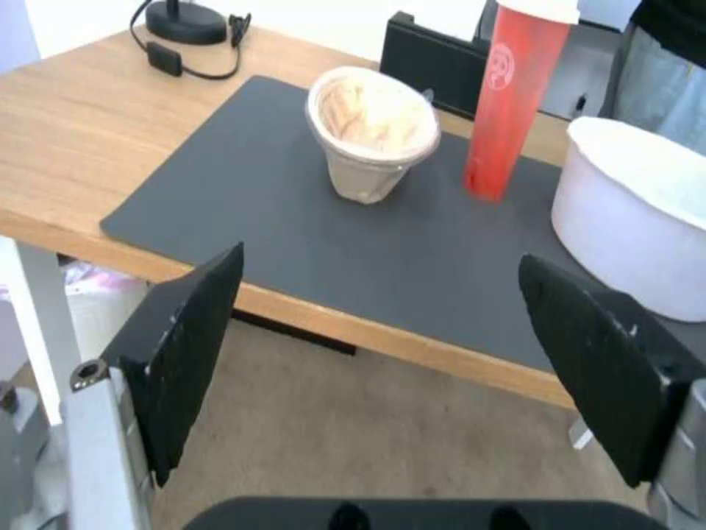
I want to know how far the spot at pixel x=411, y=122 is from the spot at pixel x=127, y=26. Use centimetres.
80.3 cm.
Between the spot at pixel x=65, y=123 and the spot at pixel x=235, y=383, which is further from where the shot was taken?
The spot at pixel x=235, y=383.
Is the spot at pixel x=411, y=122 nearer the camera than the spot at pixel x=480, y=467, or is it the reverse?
The spot at pixel x=411, y=122.
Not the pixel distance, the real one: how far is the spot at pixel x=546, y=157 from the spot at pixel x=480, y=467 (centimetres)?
79.9 cm.
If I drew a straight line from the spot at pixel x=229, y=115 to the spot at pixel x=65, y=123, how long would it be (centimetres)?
18.2 cm.
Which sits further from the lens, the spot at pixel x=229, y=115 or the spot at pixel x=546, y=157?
The spot at pixel x=546, y=157.
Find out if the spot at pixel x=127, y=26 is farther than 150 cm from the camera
No.
